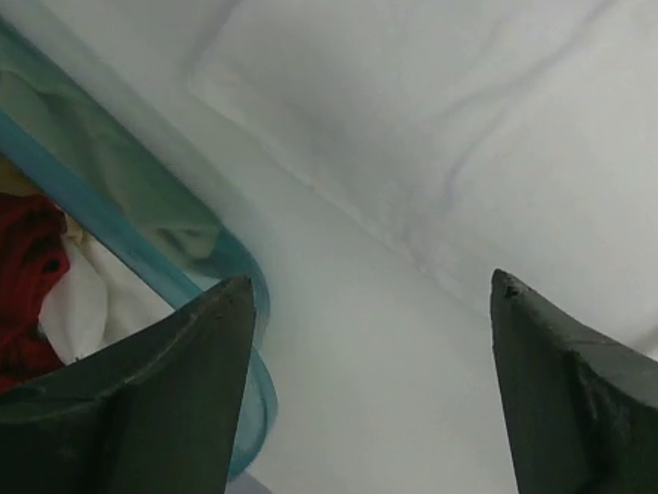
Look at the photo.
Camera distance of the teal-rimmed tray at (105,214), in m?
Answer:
0.24 metres
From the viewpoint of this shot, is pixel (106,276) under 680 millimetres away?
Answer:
yep
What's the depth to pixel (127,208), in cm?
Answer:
28 centimetres
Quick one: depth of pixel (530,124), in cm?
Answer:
25 centimetres
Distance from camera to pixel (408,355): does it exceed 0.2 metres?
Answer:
yep
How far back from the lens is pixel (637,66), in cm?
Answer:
22 centimetres
